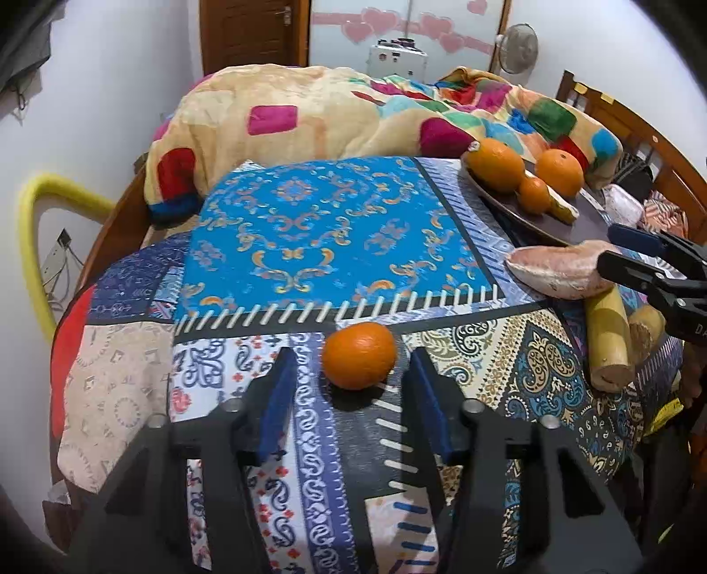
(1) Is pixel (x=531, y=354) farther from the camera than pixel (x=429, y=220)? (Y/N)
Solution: N
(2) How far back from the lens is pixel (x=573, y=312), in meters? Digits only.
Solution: 0.153
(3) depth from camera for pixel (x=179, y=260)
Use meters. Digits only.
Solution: 0.341
